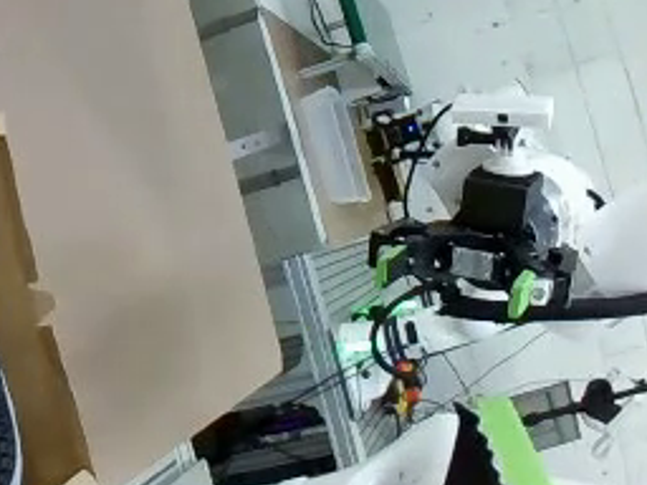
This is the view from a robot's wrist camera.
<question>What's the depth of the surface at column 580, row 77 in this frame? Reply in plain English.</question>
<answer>3.4 metres.</answer>
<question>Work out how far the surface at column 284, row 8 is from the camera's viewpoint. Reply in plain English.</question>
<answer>2.2 metres or so.</answer>
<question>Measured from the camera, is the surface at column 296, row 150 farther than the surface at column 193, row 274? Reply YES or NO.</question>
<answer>YES</answer>
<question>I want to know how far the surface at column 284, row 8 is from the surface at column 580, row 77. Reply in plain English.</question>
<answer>Close to 1.7 metres.</answer>
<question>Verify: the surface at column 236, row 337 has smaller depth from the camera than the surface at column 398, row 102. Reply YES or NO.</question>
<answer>YES</answer>
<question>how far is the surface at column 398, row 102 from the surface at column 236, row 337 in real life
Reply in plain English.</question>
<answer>I get 2.0 metres.</answer>
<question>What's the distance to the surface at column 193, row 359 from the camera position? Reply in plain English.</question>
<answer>Approximately 0.9 metres.</answer>
